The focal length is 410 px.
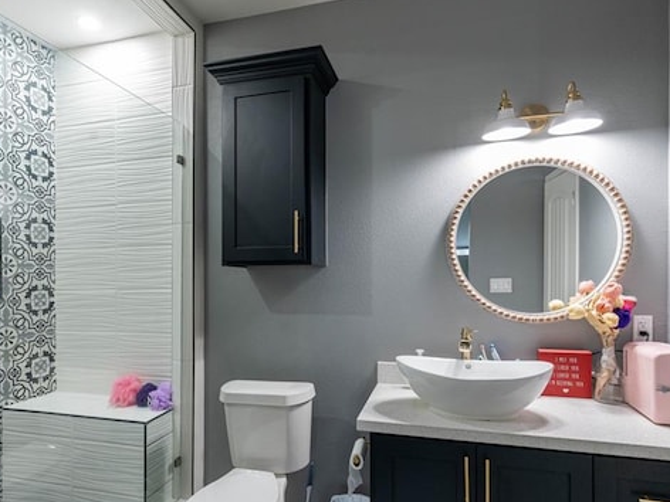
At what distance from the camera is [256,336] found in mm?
2100

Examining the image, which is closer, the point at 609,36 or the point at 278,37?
the point at 609,36

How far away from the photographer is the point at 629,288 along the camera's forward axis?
1.75m

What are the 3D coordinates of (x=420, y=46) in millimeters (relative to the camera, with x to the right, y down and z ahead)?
(403, -970, 1988)

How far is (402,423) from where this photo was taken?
1408 millimetres

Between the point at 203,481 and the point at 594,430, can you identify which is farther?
the point at 203,481

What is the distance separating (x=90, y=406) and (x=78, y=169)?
4.04ft

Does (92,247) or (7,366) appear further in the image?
(92,247)

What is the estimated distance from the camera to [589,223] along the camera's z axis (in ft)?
5.92

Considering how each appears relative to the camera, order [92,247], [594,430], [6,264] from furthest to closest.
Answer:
[92,247], [6,264], [594,430]

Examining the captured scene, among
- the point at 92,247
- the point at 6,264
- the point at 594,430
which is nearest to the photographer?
the point at 594,430

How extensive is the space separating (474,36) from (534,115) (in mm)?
474

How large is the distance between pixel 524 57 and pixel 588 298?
1084mm

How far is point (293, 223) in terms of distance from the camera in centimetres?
182

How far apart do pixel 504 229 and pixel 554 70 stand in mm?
718

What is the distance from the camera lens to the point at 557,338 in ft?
5.86

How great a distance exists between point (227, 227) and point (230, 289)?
1.31 feet

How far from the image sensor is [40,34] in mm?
2218

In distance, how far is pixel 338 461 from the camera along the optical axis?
1965 millimetres

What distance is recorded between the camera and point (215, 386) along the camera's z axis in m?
2.14

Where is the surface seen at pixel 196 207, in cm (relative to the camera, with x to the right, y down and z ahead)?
(-74, -23, 217)

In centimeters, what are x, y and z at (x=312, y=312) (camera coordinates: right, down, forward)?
(-11, 31, 204)

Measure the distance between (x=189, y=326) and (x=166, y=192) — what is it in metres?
0.72
